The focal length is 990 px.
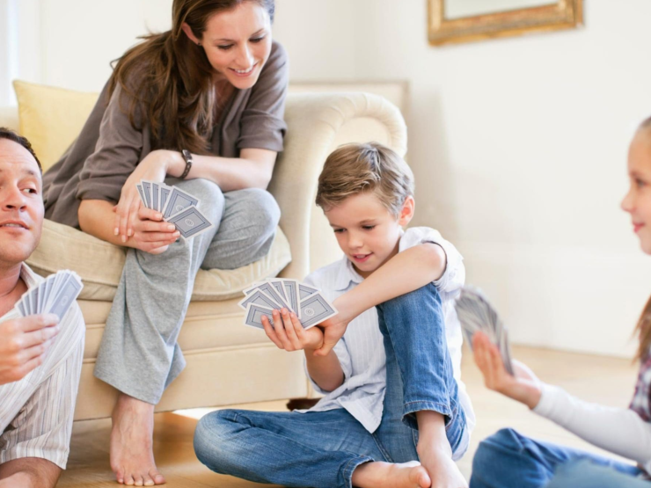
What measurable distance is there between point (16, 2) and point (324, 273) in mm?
3233

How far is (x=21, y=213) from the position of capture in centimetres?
183

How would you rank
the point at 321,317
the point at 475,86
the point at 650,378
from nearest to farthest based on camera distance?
the point at 650,378, the point at 321,317, the point at 475,86

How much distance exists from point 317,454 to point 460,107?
269 cm

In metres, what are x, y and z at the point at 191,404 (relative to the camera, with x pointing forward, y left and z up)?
(2.36, 0.32, -0.38)

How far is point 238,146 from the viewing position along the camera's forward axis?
2527 mm

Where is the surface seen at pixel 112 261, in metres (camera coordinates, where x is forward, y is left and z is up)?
(2.23, 0.48, -0.04)

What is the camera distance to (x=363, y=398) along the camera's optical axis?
2.08 metres

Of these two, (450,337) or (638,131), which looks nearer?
(638,131)

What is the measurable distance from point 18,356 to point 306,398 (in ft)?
3.68

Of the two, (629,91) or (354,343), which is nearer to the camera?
(354,343)

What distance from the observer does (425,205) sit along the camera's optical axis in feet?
15.2

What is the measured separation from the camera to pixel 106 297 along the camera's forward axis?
223 cm

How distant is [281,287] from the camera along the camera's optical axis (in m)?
1.89

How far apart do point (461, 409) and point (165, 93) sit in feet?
3.30

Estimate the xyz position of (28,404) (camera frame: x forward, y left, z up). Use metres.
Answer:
(1.91, 0.57, -0.31)

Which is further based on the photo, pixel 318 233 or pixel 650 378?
pixel 318 233

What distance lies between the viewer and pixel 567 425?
1.36 m

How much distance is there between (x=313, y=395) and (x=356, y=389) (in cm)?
44

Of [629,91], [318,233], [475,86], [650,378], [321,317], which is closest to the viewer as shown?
[650,378]

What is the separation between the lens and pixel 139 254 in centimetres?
218

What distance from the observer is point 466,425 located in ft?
6.73

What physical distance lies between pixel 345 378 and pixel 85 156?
0.91 meters
